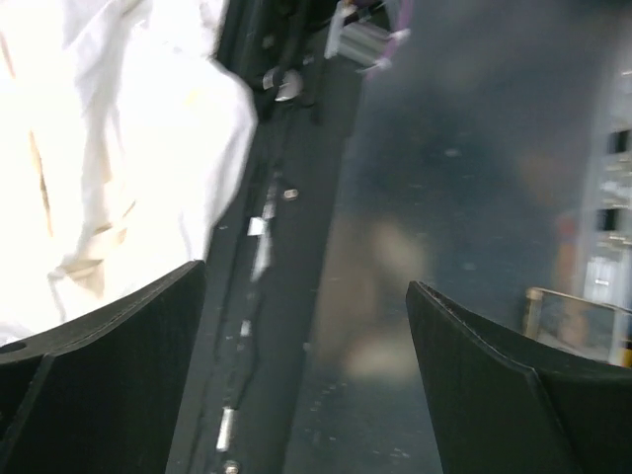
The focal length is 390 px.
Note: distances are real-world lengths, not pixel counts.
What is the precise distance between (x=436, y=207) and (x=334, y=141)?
134mm

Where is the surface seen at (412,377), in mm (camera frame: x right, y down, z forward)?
(97, 141, 399)

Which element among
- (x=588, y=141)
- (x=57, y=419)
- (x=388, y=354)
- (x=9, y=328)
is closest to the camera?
(x=57, y=419)

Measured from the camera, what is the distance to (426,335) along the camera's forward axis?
0.406 ft

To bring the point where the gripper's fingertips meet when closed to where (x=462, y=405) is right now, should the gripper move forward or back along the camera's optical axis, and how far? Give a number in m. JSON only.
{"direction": "back", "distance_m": 0.057}

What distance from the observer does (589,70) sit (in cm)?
51.3

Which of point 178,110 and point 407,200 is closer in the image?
point 178,110

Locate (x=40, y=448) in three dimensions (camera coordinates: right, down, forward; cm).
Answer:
(-4.8, 3.6, 6.7)

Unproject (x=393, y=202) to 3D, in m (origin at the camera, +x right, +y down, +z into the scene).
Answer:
(0.076, -0.039, 0.393)

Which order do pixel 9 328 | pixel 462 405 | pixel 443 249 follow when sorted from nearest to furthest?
pixel 462 405 < pixel 9 328 < pixel 443 249

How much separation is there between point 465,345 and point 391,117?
342 millimetres

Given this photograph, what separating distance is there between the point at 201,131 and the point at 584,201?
0.49m

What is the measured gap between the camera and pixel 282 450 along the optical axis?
1.130 ft

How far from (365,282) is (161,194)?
20.4 cm

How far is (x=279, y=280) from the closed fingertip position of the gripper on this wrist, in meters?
0.20

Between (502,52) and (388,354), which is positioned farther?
(502,52)

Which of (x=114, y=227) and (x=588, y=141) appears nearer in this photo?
(x=114, y=227)

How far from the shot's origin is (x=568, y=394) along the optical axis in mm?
52

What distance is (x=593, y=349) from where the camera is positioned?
1.633ft

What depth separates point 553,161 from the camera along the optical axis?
0.49 metres

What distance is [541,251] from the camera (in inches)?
18.70

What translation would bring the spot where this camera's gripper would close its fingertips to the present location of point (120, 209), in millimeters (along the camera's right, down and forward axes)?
(-122, -40, 101)

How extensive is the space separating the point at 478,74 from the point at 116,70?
1.237ft

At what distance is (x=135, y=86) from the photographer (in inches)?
10.31

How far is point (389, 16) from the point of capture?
1.295 feet

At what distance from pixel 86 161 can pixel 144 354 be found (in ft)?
0.57

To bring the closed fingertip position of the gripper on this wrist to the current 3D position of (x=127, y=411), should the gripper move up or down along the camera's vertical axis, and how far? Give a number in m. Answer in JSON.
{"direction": "down", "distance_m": 0.023}
